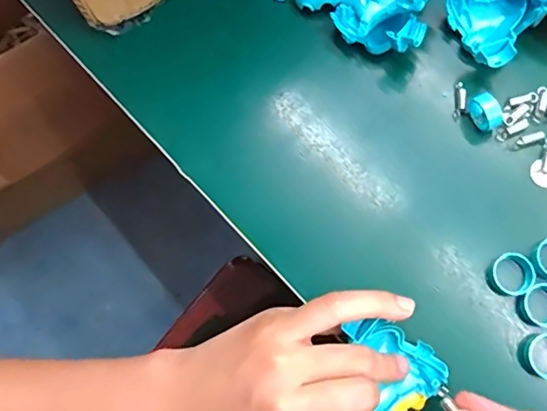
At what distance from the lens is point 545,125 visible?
1.038 ft

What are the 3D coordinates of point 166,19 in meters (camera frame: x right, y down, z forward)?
(-0.082, -0.148, 0.394)

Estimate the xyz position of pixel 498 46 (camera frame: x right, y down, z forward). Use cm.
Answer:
(15.6, -10.9, 31.0)

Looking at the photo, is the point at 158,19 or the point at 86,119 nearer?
the point at 158,19

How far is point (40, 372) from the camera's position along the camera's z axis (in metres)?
0.346

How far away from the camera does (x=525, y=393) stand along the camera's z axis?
29.3cm

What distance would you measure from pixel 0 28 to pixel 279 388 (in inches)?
47.84

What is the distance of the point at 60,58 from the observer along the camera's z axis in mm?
744

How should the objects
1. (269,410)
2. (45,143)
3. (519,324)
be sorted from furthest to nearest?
1. (45,143)
2. (519,324)
3. (269,410)

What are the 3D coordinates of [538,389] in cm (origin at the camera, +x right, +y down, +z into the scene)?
(16.4, 11.3, 28.8)

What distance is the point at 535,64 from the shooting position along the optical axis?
34.2 centimetres

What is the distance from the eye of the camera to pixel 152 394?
29.9 cm

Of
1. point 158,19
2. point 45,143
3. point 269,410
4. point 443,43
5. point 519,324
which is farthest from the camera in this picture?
point 45,143

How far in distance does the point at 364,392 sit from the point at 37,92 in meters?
0.709

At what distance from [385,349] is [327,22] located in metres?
0.234

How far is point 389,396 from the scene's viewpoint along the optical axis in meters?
0.285

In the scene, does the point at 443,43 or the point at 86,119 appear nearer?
the point at 443,43

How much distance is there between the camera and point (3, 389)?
344mm

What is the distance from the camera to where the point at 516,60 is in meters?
0.343

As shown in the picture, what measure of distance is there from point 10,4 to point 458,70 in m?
1.126

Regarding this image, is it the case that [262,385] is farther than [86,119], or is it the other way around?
[86,119]

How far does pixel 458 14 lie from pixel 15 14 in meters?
1.126

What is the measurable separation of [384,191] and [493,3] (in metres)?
0.163
